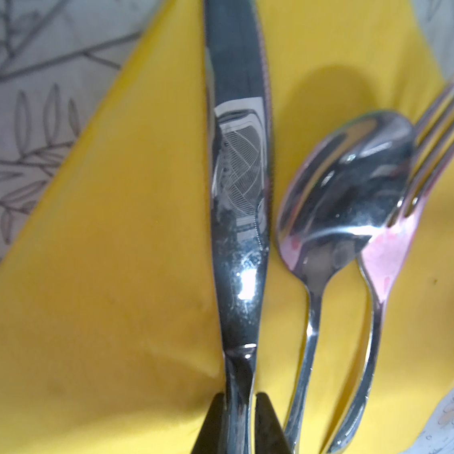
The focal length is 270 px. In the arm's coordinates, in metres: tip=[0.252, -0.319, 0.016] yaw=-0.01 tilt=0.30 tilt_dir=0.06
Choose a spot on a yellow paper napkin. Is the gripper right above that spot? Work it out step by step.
Yellow paper napkin: pixel (75, 382)
Where the gripper would land: (240, 408)
Offset right in the picture ~ -0.047 m
Offset up in the picture ~ 0.024 m
Picture right, in the arm's axes = (cos(yaw), sin(yaw)) = (cos(-0.01), sin(-0.01)) = (1.000, -0.010)
Picture up, in the arm's axes = (-sin(yaw), cos(yaw)) = (0.010, 1.000)
Move = offset right * picture right + offset up * picture up = -0.047 * (1.000, -0.010) + 0.024 * (0.010, 1.000) = (-0.047, 0.024) m
Target = tip + move = (0.252, -0.319) + (-0.047, 0.024) = (0.205, -0.295) m
Length of the move = sqrt((-0.047)**2 + 0.024**2) = 0.053 m
Lined up (within 0.02 m)? 0.053 >= 0.02, so no
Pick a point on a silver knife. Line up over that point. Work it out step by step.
Silver knife: pixel (236, 61)
Where the gripper would land: (240, 408)
Offset right in the picture ~ -0.001 m
Offset up in the picture ~ 0.096 m
Picture right, in the arm's axes = (cos(yaw), sin(yaw)) = (cos(-0.01), sin(-0.01)) = (1.000, -0.010)
Picture up, in the arm's axes = (-sin(yaw), cos(yaw)) = (0.010, 1.000)
Move = offset right * picture right + offset up * picture up = -0.001 * (1.000, -0.010) + 0.096 * (0.010, 1.000) = (0.000, 0.096) m
Target = tip + move = (0.252, -0.319) + (0.000, 0.096) = (0.252, -0.223) m
Length of the move = sqrt(0.000**2 + 0.096**2) = 0.096 m
Lined up already (within 0.02 m)? 0.096 >= 0.02, so no
